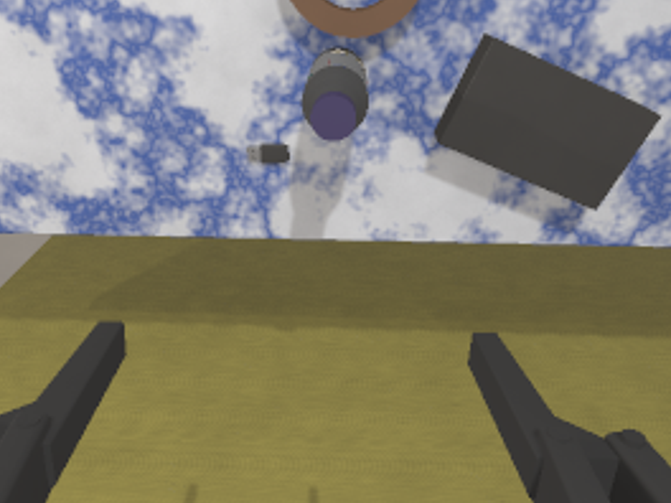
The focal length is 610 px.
Is the bottle located at (336, 95) further back in the scene than the plug located at (270, 153)? Answer yes or no.
Answer:
No.
Is the box located at (542, 123) further back in the scene than point (125, 382)? Answer yes or no.
Answer:
No.
Is point (105, 496) further back in the scene than point (418, 143)? Answer yes or no.
Answer:
Yes.
Is point (509, 158) further back in the scene than point (456, 273)? Answer yes or no.
Answer:
No.
Is point (352, 316) further back in the scene than point (664, 384)? Answer yes or no.
Answer:
Yes.
How far from point (509, 158) is the bottle located at (336, 95)? Reply in plain English.
Answer:
The bottle located at (336, 95) and point (509, 158) are 18.6 centimeters apart.
The plug located at (270, 153) to the box located at (542, 123), how far? Reply in plain English.
Answer:
The plug located at (270, 153) and the box located at (542, 123) are 22.8 centimeters apart.
